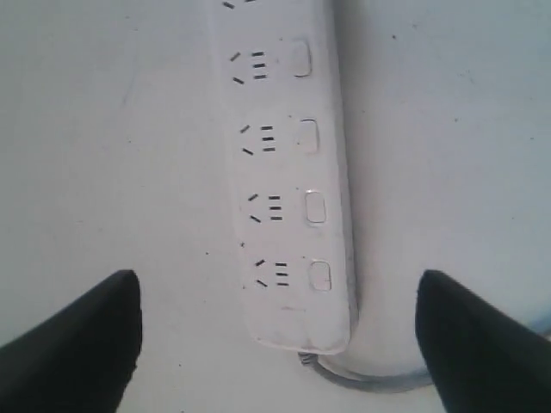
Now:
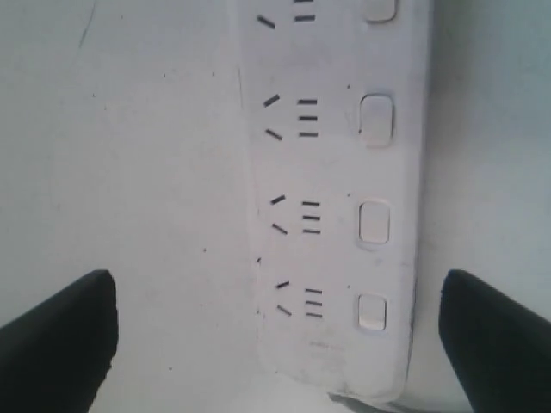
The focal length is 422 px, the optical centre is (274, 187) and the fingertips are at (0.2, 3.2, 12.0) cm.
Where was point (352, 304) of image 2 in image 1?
[307, 271]
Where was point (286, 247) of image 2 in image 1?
[260, 232]
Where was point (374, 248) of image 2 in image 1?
[317, 225]
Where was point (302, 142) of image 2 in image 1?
[265, 155]
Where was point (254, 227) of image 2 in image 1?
[237, 220]
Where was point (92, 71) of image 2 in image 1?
[129, 123]
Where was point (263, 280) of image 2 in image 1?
[245, 260]
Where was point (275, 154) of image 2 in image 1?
[249, 165]
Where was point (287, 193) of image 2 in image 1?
[258, 192]
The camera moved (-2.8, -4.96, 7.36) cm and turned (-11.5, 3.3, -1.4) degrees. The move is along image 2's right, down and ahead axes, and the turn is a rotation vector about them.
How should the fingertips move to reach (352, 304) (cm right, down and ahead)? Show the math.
In image 1: (307, 271)
Lens distortion: small
Without the rotation = (307, 271) rotated by (11.5, -3.3, 1.4) degrees = (281, 186)
Shift in y = 186 - 304 = -118 px
Pixels from centre = 186 - 187 = -1 px
Depth = (focal length * move down - pixels from centre * move ahead) / shift = (422 * (-4.96) - (-1) * 7.36) / (-118) = (-2093.12 - (-7.36)) / (-118) = -2085.76 / (-118) = 17.7 cm
Right of the camera = (x - centre x) * depth / focal length = (352 - 274) * 17.7 / 422 = 3.3 cm
Down from the camera = (y - centre y) * depth / focal length = (304 - 187) * 17.7 / 422 = 4.9 cm
Offset = (right, down, depth) - fingertips = (3.3, 4.9, 17.7) - (0.2, 3.2, 12.0) = (3.1, 1.7, 5.7) cm
Would closing now pinch that exact spot? no
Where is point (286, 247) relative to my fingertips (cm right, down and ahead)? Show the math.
In image 1: (260, 232)
Lens distortion: small
Without the rotation = (260, 232) rotated by (11.5, -3.3, 1.4) degrees = (235, 146)
Shift in y = 146 - 247 = -101 px
Pixels from centre = 146 - 187 = -41 px
Depth = (focal length * move down - pixels from centre * move ahead) / shift = (422 * (-4.96) - (-41) * 7.36) / (-101) = (-2093.12 - (-301.76)) / (-101) = -1791.36 / (-101) = 17.7 cm
Right of the camera = (x - centre x) * depth / focal length = (286 - 274) * 17.7 / 422 = 0.5 cm
Down from the camera = (y - centre y) * depth / focal length = (247 - 187) * 17.7 / 422 = 2.5 cm
Offset = (right, down, depth) - fingertips = (0.5, 2.5, 17.7) - (0.2, 3.2, 12.0) = (0.3, -0.7, 5.7) cm
Would closing now pinch that exact spot? no
